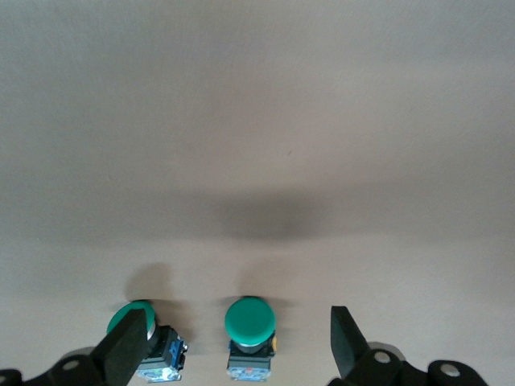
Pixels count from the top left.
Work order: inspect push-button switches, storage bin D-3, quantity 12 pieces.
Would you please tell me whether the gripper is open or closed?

The gripper is open.

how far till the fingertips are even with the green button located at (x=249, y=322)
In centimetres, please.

6.5

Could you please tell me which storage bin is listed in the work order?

The storage bin listed is D-3.

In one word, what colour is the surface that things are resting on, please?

Beige

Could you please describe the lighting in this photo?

The lighting is soft and somewhat dim, with blurry shadows.

